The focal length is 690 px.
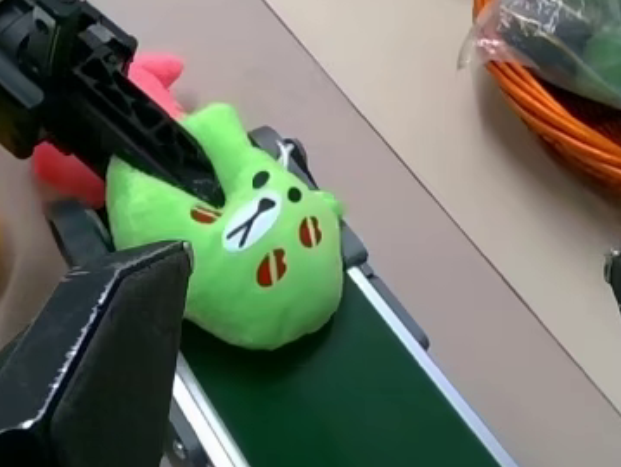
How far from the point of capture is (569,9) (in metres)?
0.393

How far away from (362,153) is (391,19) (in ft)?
0.453

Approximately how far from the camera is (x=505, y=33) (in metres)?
0.402

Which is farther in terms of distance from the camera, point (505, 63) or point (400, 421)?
point (505, 63)

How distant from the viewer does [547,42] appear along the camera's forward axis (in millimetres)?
396

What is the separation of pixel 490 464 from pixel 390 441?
4.0 centimetres

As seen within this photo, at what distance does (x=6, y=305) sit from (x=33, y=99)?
0.124 m

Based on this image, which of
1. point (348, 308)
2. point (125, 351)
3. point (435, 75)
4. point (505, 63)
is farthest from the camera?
point (435, 75)

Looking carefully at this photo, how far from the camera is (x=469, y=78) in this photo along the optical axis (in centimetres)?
47.7

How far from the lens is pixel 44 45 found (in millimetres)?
240

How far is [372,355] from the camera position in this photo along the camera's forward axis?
0.915ft

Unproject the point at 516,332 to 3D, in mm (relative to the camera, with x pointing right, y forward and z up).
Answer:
(111, 362, -54)

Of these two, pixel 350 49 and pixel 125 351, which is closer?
pixel 125 351

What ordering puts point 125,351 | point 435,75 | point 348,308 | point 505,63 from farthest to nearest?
1. point 435,75
2. point 505,63
3. point 348,308
4. point 125,351

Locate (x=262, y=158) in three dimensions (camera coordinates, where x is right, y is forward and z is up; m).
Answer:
(-0.019, 0.276, 0.030)

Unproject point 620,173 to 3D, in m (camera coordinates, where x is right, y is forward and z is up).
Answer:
(0.173, 0.370, 0.033)

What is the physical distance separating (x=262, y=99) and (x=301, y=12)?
0.098m

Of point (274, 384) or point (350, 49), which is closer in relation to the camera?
point (274, 384)

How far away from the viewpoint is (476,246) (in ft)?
1.280

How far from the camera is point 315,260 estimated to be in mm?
270

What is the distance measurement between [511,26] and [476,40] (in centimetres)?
2.2

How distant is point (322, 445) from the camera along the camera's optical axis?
257 mm

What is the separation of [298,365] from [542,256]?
0.185 meters
